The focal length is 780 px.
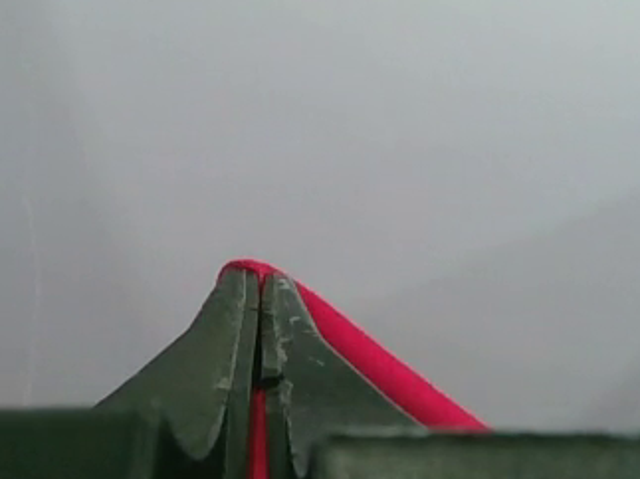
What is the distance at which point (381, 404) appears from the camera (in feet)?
0.290

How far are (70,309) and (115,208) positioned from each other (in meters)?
0.131

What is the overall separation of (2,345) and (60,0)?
1.296 feet

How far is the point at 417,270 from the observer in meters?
0.954

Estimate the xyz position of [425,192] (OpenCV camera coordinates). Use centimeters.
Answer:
(12.4, -5.7, 93.1)

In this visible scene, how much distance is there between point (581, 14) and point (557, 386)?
0.474m

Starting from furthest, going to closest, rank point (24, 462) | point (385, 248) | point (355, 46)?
point (385, 248) > point (355, 46) > point (24, 462)

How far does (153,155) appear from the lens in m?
0.853

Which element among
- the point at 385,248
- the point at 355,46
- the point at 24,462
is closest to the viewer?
the point at 24,462

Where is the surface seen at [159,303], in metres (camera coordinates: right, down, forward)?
(-0.188, 0.074, 0.899)

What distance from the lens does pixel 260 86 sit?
0.857 m

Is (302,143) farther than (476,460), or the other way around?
(302,143)

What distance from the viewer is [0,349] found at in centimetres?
87.6

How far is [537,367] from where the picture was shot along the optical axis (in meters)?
1.025

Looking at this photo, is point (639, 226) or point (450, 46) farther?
point (639, 226)

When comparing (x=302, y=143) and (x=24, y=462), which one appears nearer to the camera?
(x=24, y=462)

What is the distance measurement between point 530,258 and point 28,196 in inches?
23.82

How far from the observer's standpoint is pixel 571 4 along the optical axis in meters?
0.910

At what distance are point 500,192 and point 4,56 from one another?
23.30 inches

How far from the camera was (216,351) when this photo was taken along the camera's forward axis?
0.106 meters

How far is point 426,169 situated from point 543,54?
19.4 centimetres

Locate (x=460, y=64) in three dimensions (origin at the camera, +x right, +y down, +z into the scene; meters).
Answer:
(0.163, -0.205, 0.899)

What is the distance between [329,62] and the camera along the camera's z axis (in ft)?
2.843
